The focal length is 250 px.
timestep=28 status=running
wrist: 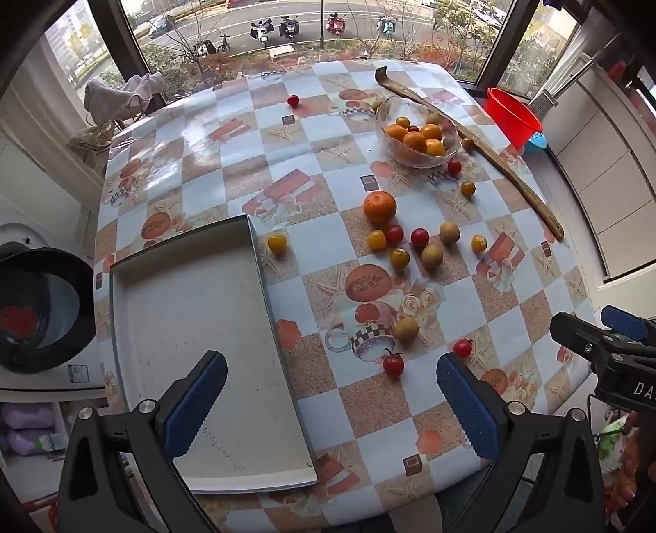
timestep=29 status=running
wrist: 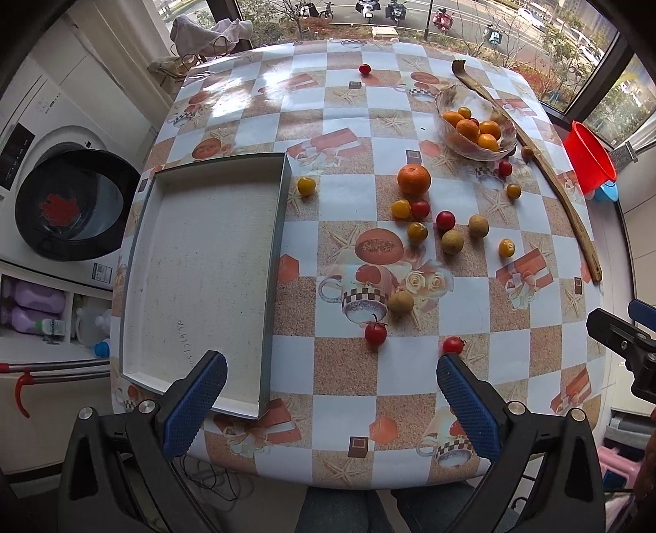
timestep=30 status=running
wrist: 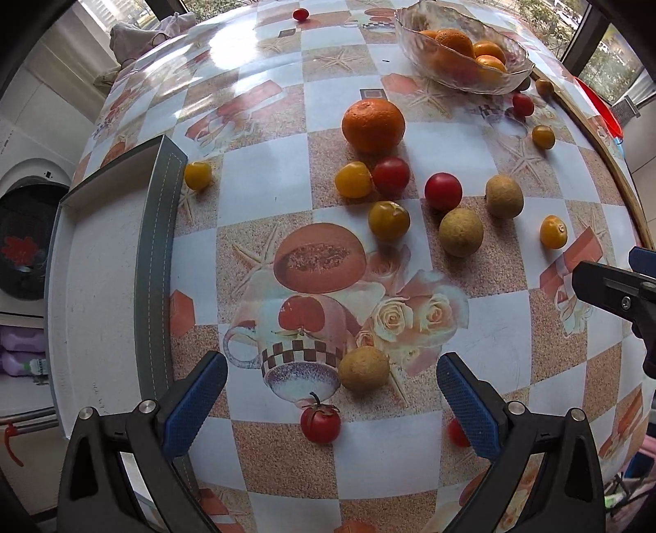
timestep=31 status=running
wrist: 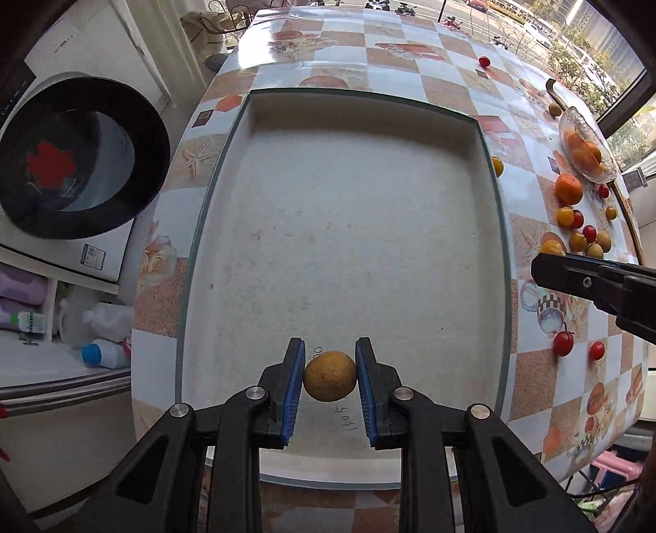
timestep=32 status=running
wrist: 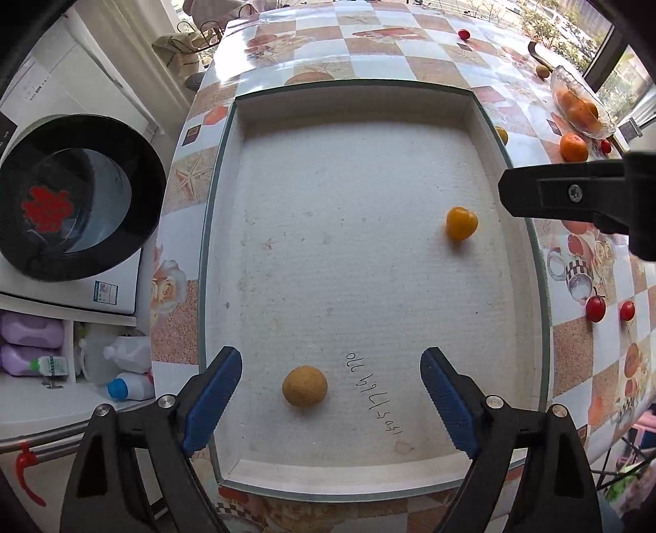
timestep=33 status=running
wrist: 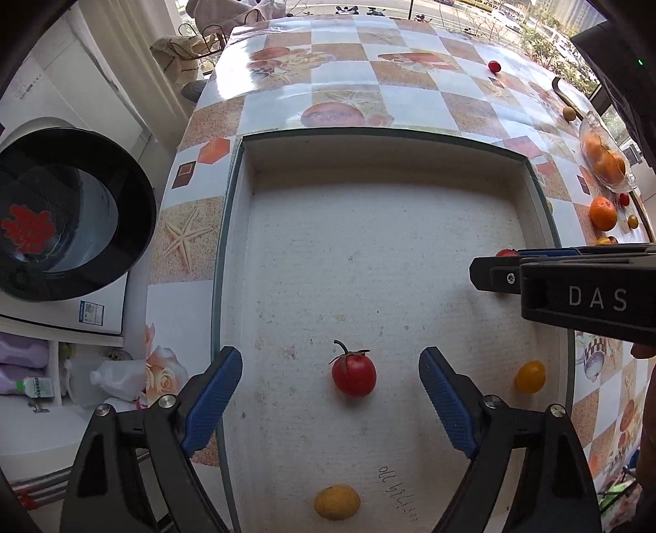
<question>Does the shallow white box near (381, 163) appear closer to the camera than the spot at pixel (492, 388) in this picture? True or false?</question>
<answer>False</answer>
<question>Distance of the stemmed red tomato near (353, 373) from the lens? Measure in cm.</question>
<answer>Approximately 11.4 cm</answer>
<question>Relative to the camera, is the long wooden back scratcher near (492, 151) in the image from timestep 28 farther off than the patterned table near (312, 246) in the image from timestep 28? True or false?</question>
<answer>True</answer>
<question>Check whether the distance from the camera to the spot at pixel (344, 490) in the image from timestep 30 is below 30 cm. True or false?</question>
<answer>True</answer>
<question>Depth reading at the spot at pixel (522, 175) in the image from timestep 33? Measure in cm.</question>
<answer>Approximately 14.1 cm</answer>
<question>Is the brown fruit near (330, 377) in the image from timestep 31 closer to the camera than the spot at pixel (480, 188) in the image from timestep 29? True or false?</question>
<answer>True</answer>
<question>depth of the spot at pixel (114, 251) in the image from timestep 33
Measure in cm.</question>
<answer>Approximately 43.4 cm</answer>
